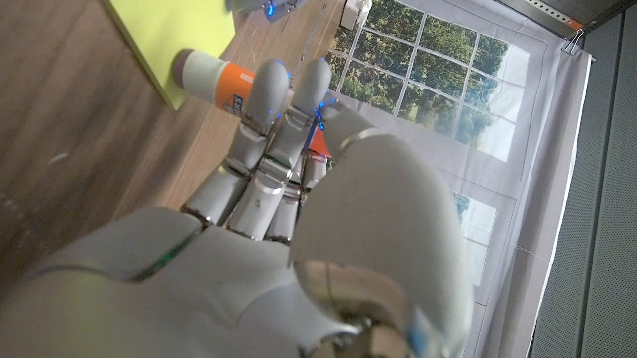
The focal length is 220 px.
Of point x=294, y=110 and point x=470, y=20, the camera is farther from point x=470, y=20.
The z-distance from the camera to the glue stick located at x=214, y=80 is 11.5 centimetres.
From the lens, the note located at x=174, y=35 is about 12.0 centimetres away.
